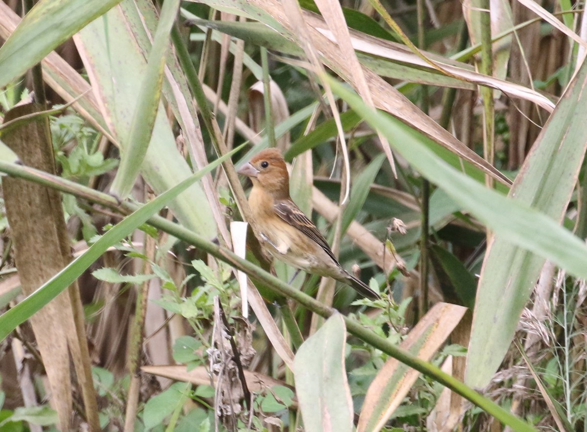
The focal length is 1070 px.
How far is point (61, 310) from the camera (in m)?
0.721
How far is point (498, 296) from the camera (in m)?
0.623
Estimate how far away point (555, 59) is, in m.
1.033
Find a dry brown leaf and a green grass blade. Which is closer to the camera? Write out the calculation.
Dry brown leaf: pixel (206, 380), depth ≈ 76.7 cm
Green grass blade: pixel (361, 191), depth ≈ 88.2 cm
Comparison: 76.7 < 88.2
Closer to the camera: dry brown leaf
